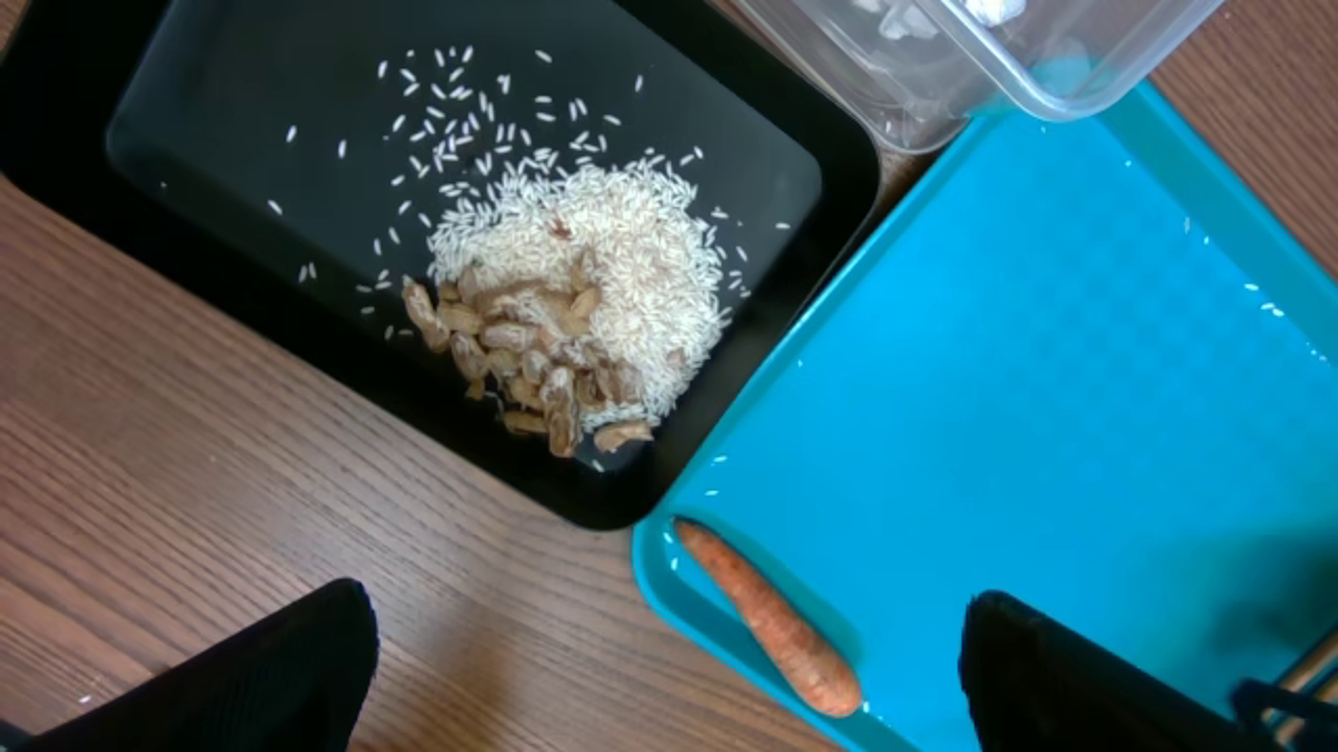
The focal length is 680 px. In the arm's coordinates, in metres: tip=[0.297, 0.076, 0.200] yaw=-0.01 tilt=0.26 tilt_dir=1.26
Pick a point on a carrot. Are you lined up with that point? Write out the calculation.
Carrot: at (816, 669)
Where the gripper would land: (632, 362)
Error right in the image ≈ 0.081 m
Error up in the image ≈ -0.139 m
Image right, in the arm's axes = (cos(yaw), sin(yaw)) = (cos(-0.01), sin(-0.01)) = (1.000, -0.010)
Image up, in the arm's axes = (-sin(yaw), cos(yaw)) = (0.010, 1.000)
Move = error right × image right + error up × image up = 0.081 × (1.000, -0.010) + (-0.139) × (0.010, 1.000) = (0.080, -0.140) m
Goal = tip + move = (0.297, 0.076) + (0.080, -0.140) = (0.377, -0.064) m
Distance to move = √(0.080² + (-0.140)²) = 0.161 m
Lined up (within 0.02 m)? 0.161 ≥ 0.02, so no
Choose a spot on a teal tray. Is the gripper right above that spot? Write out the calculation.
Teal tray: at (1029, 425)
Where the gripper would land: (632, 362)
Error right in the image ≈ 0.184 m
Error up in the image ≈ -0.032 m
Image right, in the arm's axes = (cos(yaw), sin(yaw)) = (cos(-0.01), sin(-0.01)) = (1.000, -0.010)
Image up, in the arm's axes = (-sin(yaw), cos(yaw)) = (0.010, 1.000)
Move = error right × image right + error up × image up = 0.184 × (1.000, -0.010) + (-0.032) × (0.010, 1.000) = (0.184, -0.034) m
Goal = tip + move = (0.297, 0.076) + (0.184, -0.034) = (0.481, 0.042) m
Distance to move = √(0.184² + (-0.034)²) = 0.187 m
Lined up (within 0.02 m)? 0.187 ≥ 0.02, so no
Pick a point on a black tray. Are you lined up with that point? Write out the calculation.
Black tray: at (155, 157)
Where the gripper would land: (632, 362)
Error right in the image ≈ -0.188 m
Error up in the image ≈ 0.082 m
Image right, in the arm's axes = (cos(yaw), sin(yaw)) = (cos(-0.01), sin(-0.01)) = (1.000, -0.010)
Image up, in the arm's axes = (-sin(yaw), cos(yaw)) = (0.010, 1.000)
Move = error right × image right + error up × image up = -0.188 × (1.000, -0.010) + 0.082 × (0.010, 1.000) = (-0.187, 0.084) m
Goal = tip + move = (0.297, 0.076) + (-0.187, 0.084) = (0.110, 0.160) m
Distance to move = √((-0.187)² + 0.084²) = 0.205 m
Lined up (within 0.02 m)? 0.205 ≥ 0.02, so no
